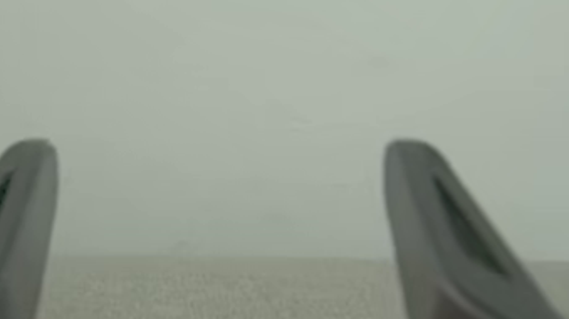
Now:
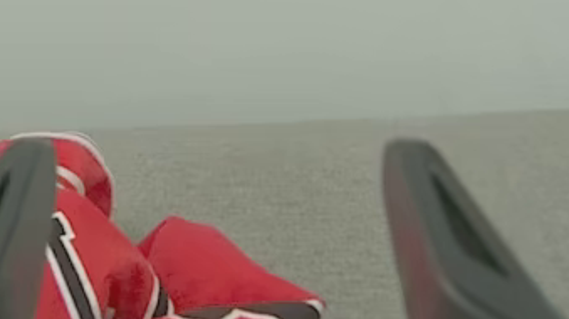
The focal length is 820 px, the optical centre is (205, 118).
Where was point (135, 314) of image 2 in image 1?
out of view
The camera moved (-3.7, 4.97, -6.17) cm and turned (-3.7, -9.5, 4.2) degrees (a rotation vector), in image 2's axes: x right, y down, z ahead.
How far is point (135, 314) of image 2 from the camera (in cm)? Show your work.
Same point in image 1: out of view, so can't triangulate
Depth ~ 24.9 cm
